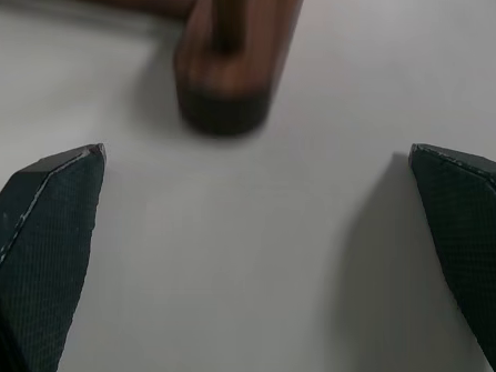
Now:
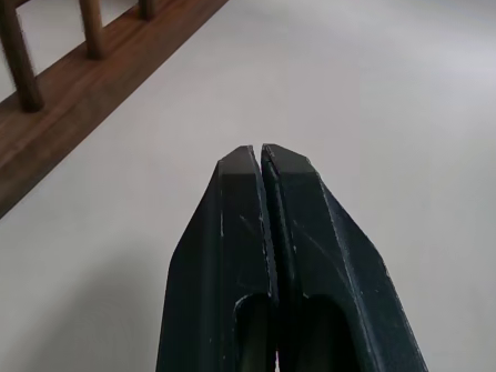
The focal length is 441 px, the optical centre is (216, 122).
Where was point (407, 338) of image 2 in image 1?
on the gripper
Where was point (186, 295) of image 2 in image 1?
on the gripper
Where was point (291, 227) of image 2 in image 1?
on the gripper
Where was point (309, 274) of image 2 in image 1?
on the gripper
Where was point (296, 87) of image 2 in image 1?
out of view
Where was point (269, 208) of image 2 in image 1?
on the gripper
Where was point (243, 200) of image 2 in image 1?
on the gripper
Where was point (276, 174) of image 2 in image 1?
on the gripper
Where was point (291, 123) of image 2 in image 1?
out of view
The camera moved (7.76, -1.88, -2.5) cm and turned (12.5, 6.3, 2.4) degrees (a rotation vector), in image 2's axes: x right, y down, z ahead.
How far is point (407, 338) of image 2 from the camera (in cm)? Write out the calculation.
In image 1: it moves with the camera, so can't triangulate
Estimated depth ≈ 5.6 cm
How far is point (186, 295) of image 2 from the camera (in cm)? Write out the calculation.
In image 1: it moves with the camera, so can't triangulate
Estimated depth ≈ 6.1 cm
